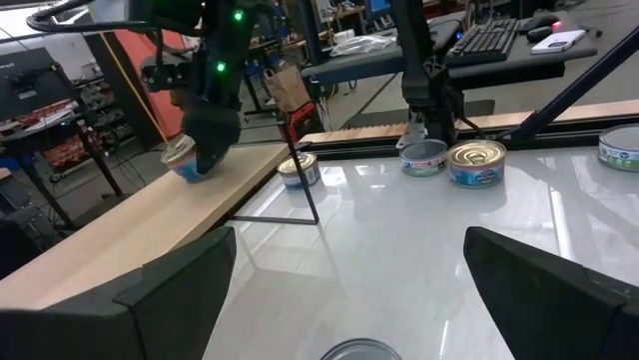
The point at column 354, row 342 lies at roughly 29 cm from the camera.
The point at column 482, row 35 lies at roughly 101 cm from the camera.
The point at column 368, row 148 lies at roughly 71 cm from the camera.
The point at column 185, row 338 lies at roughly 8 cm from the camera.
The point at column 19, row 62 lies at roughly 241 cm from the camera.
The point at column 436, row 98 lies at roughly 57 cm from the camera.
